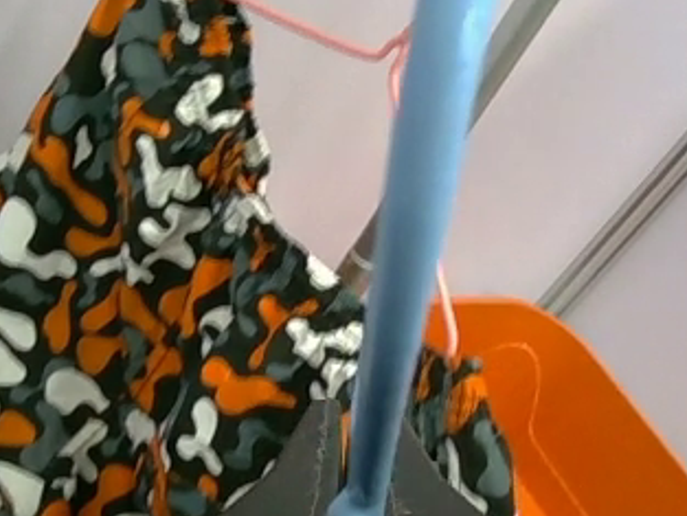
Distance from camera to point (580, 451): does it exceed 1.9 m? No.
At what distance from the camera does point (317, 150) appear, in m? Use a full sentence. Relative to the camera, point (317, 150) sits at a depth of 0.831 m.
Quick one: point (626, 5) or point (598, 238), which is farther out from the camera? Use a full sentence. Of the two, point (598, 238) and point (626, 5), the farther is point (598, 238).
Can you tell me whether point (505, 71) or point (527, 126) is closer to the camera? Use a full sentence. In the depth comparison of point (505, 71) and point (527, 126), the closer one is point (505, 71).
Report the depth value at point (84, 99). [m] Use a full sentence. Point (84, 99) sits 0.545 m from the camera.
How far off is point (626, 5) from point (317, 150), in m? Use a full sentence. The vector from point (317, 150) to point (626, 5) has a length of 0.335 m.
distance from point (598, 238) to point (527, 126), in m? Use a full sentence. Point (598, 238) and point (527, 126) are 0.250 m apart.
